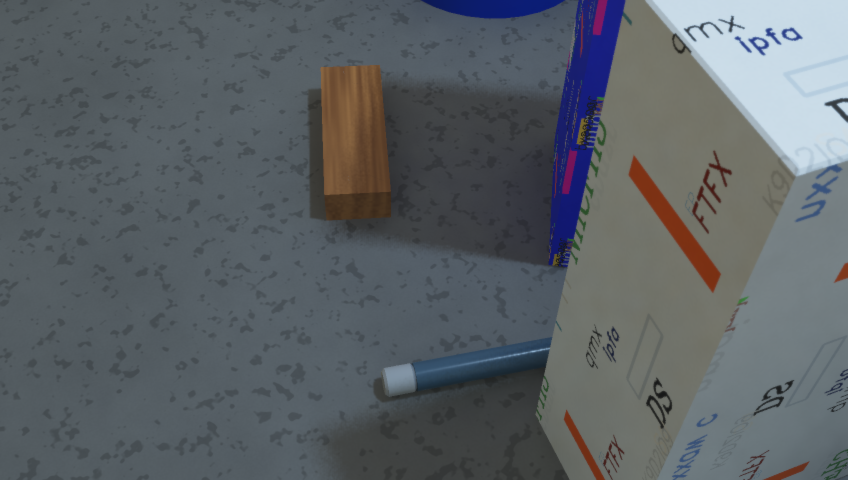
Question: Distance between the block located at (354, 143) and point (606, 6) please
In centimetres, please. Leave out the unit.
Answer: 14.5

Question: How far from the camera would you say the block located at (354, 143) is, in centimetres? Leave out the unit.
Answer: 40.4

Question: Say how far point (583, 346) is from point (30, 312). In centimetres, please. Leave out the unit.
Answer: 21.0

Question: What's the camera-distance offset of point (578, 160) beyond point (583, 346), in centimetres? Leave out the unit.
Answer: 5.6

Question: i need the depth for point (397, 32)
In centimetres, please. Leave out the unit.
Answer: 47.4

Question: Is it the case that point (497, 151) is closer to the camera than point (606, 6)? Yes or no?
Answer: no

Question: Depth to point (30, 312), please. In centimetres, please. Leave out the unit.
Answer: 36.7

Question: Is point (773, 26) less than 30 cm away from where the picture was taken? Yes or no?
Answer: yes

